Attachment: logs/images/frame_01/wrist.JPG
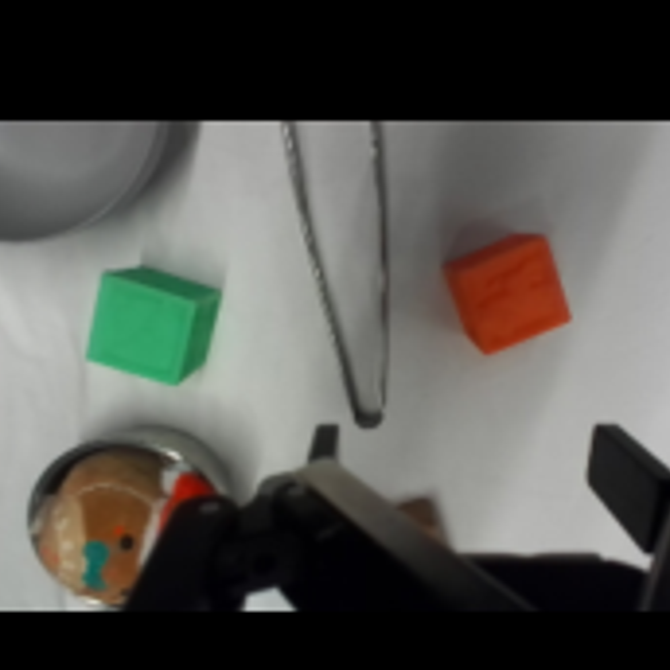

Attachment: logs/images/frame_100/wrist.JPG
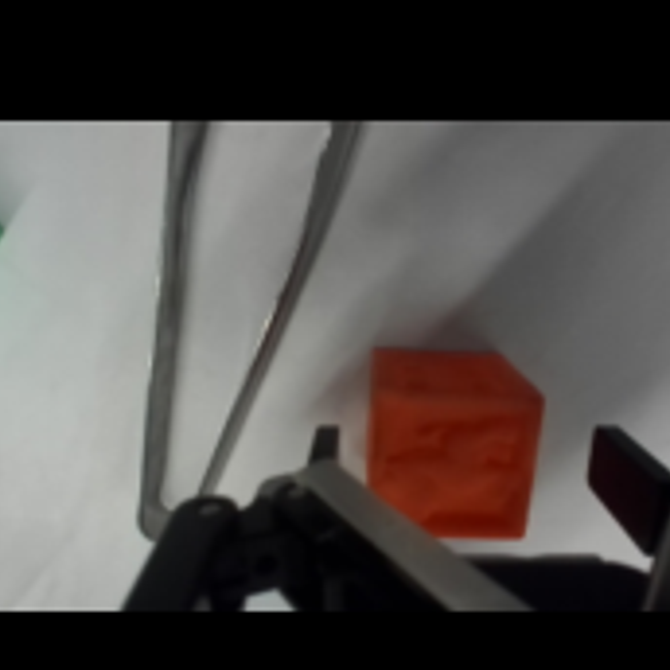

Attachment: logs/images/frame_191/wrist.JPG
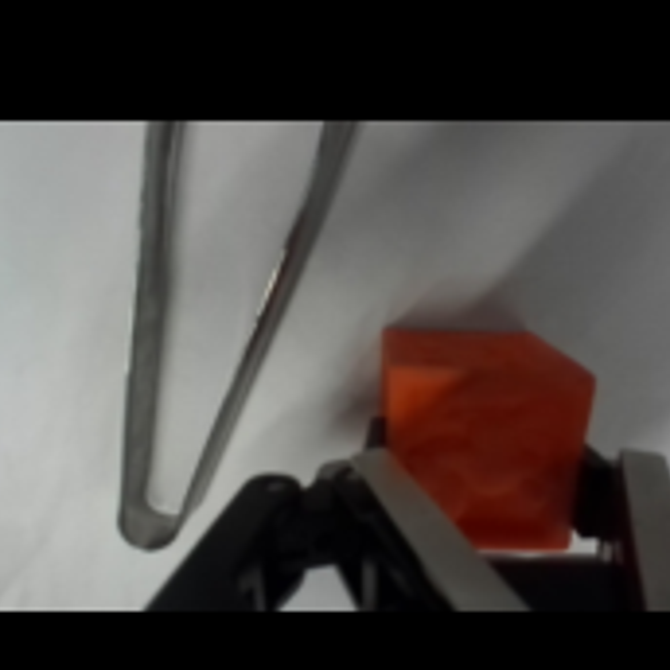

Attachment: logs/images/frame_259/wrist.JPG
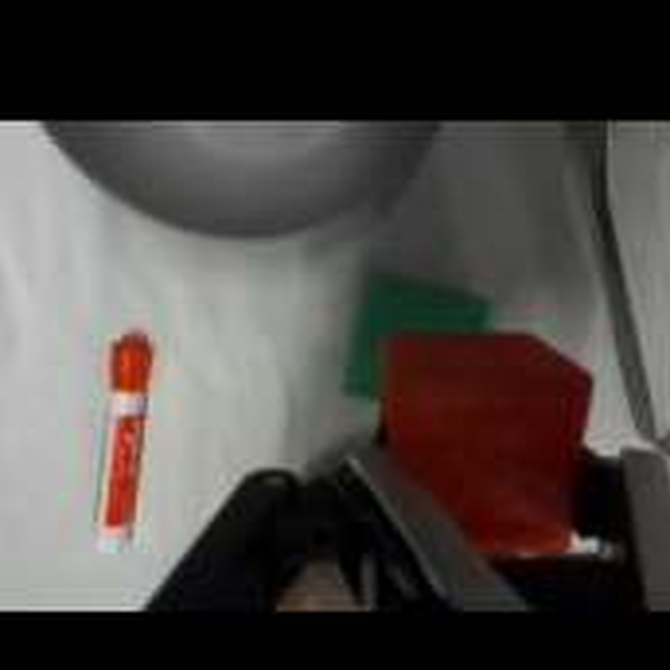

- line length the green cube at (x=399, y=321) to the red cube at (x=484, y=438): 9.0 cm
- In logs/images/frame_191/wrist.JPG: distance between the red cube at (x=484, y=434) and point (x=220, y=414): 10.2 cm
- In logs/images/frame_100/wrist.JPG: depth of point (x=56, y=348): 20.6 cm
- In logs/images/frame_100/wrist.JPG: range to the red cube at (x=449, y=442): 15.3 cm
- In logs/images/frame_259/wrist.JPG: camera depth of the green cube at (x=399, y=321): 20.2 cm
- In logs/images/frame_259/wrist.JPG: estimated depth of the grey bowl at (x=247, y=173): 24.8 cm
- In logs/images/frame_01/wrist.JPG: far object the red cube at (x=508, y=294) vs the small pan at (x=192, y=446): The small pan
